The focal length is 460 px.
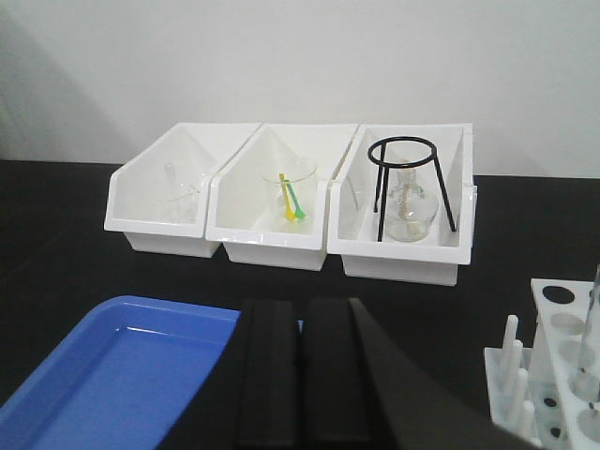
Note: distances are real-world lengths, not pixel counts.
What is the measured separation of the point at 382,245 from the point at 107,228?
14.76 inches

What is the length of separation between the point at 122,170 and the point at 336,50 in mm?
357

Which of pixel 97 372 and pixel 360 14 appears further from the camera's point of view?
pixel 360 14

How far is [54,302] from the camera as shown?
24.04 inches

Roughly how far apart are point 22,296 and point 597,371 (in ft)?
2.140

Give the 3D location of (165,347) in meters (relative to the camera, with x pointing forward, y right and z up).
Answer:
(0.511, -0.147, -0.148)

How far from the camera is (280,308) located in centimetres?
10.8

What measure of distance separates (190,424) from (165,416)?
415 mm

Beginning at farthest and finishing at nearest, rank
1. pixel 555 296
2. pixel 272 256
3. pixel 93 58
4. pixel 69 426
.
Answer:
pixel 93 58
pixel 272 256
pixel 69 426
pixel 555 296

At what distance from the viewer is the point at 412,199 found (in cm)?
58.7

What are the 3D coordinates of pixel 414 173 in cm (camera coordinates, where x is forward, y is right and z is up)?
(57.6, 14.3, 4.8)

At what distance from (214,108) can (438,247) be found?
19.39 inches

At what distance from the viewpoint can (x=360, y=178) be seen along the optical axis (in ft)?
2.039

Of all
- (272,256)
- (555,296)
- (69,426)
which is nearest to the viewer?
(555,296)

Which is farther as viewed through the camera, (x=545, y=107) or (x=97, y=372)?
(x=545, y=107)

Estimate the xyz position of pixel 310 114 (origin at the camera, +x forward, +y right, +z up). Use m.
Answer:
(0.766, 0.018, 0.161)

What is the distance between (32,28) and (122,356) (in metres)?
0.658

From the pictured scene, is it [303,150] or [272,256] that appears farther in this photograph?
[303,150]

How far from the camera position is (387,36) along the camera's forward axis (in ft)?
2.174

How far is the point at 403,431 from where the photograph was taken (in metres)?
0.064

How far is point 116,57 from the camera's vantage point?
821mm

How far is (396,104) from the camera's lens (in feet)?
2.337

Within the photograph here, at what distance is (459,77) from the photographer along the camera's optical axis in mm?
664
